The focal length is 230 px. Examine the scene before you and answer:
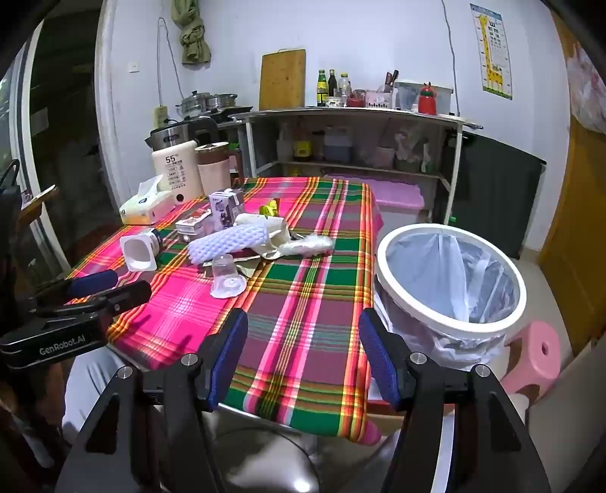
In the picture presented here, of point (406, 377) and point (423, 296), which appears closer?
point (406, 377)

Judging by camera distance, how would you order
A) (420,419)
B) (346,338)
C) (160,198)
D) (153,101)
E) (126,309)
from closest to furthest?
(420,419) < (126,309) < (346,338) < (160,198) < (153,101)

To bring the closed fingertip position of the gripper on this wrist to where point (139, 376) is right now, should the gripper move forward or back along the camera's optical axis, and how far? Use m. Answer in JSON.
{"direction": "back", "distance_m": 0.066}

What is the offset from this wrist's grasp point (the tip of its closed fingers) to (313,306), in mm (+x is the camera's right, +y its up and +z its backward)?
(12, -19, -118)

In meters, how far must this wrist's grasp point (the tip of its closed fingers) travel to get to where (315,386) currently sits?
0.08

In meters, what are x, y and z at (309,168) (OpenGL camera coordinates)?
(0.054, 0.548, -1.403)

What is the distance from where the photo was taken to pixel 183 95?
4.163ft

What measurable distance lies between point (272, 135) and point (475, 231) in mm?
1371

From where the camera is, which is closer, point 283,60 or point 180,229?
point 180,229

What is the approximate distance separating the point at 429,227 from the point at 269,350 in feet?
1.09

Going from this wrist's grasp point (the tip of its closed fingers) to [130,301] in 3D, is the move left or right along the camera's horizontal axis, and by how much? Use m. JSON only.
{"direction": "left", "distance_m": 0.125}

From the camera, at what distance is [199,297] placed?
264mm

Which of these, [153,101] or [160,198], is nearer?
[160,198]

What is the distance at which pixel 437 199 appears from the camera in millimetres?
1219

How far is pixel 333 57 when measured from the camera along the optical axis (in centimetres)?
102.7

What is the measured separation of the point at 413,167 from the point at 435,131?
286mm

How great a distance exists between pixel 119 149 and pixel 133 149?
10.7 cm

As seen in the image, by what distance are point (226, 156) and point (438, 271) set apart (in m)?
0.53

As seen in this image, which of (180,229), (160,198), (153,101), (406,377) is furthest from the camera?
(153,101)

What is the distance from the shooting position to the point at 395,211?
3.152ft

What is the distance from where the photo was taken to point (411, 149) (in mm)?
1062

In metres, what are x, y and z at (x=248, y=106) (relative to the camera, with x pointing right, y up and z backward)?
(-0.359, 1.009, -1.329)

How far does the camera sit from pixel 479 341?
0.18 meters

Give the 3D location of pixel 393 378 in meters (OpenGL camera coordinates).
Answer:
(0.032, -0.043, -0.069)

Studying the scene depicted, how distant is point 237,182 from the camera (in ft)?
2.08

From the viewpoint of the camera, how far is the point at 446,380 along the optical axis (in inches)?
2.54

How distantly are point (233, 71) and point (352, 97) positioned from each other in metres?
0.91
